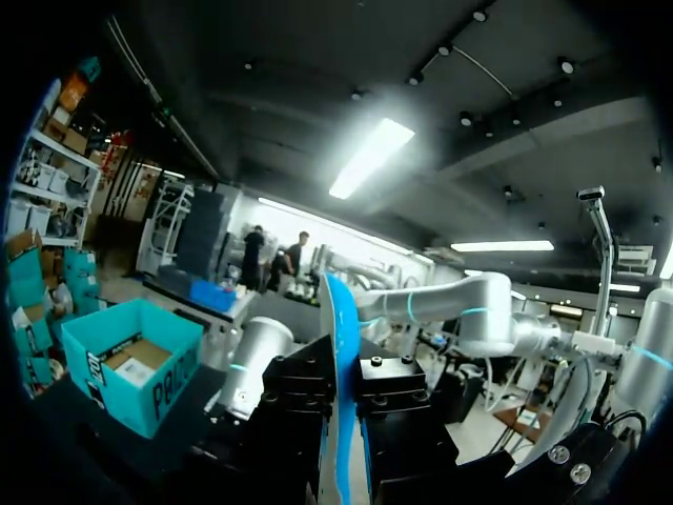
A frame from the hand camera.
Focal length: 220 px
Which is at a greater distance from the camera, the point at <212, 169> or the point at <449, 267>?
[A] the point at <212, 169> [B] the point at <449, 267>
[B] the point at <449, 267>
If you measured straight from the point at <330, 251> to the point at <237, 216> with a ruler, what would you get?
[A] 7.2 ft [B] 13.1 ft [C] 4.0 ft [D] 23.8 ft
[B] 13.1 ft
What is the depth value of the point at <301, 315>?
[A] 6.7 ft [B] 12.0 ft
[A] 6.7 ft
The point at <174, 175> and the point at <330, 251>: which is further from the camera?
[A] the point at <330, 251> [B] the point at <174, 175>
[B] the point at <174, 175>
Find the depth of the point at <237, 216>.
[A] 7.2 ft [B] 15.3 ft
[B] 15.3 ft
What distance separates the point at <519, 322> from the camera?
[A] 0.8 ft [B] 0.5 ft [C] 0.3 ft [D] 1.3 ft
[D] 1.3 ft
